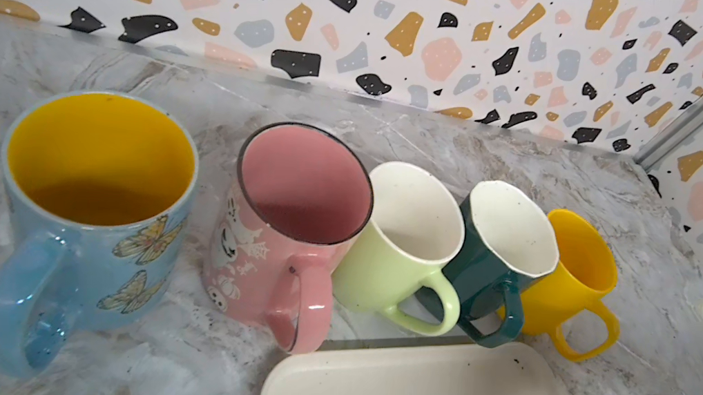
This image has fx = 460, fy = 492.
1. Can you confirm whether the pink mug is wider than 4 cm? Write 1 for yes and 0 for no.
1
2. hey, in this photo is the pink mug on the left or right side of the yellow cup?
left
